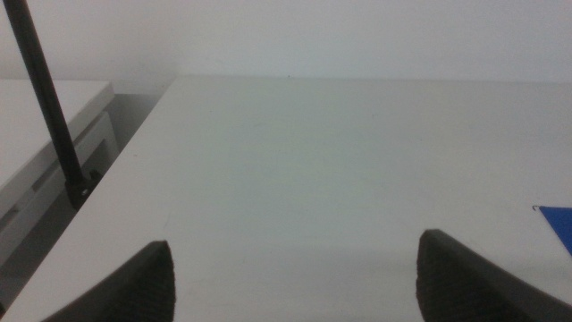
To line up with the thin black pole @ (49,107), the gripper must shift left.
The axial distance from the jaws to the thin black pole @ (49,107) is 11 inches.
